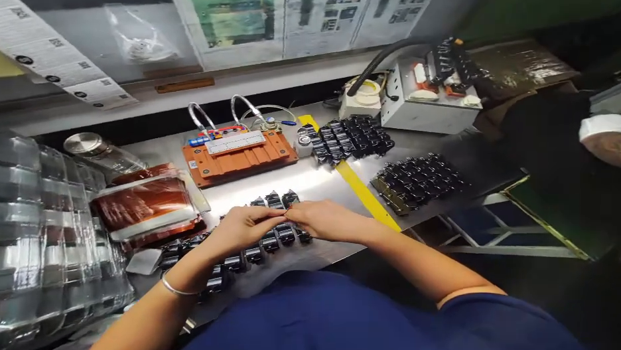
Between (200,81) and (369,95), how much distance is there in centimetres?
54.1

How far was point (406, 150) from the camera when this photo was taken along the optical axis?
2.640 feet

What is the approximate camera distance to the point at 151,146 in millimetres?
694

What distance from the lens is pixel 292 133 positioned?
2.452 ft

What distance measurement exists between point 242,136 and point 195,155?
0.511ft

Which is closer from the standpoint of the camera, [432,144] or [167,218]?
[167,218]

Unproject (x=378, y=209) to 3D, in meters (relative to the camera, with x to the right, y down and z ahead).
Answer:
(0.213, 0.146, 0.667)

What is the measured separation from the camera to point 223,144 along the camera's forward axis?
594 mm

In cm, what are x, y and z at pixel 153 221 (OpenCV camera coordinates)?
(-40.6, 16.0, 52.3)

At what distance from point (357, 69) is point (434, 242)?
4.424 feet

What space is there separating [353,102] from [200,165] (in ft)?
1.852

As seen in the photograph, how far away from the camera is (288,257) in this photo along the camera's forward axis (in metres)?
0.570

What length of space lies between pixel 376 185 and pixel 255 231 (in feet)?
1.676

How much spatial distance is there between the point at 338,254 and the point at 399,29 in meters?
0.888

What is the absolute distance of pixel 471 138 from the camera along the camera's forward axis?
87.1 centimetres

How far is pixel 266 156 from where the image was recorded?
2.053 feet

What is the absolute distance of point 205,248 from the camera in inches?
10.49

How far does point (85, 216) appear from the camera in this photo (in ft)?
1.478

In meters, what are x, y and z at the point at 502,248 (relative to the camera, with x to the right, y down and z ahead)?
(0.784, 0.401, 0.886)
